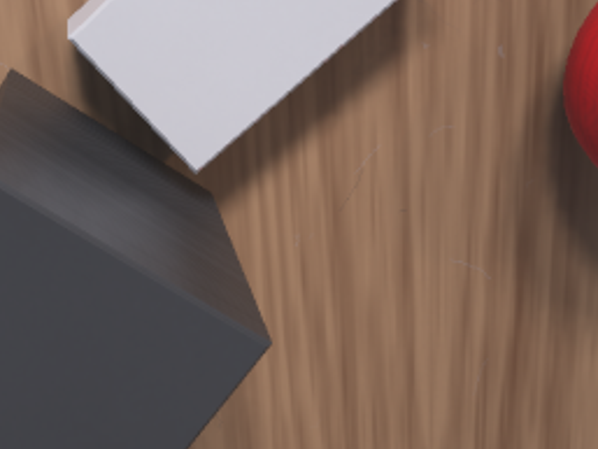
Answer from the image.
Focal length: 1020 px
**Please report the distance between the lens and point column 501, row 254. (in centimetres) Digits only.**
28.7

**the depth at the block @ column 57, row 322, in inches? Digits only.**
6.9

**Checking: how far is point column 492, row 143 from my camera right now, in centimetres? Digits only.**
27.6

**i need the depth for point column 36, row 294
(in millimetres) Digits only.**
172

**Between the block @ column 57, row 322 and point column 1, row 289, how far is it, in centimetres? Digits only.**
1.2

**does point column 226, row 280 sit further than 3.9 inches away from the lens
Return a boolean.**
true

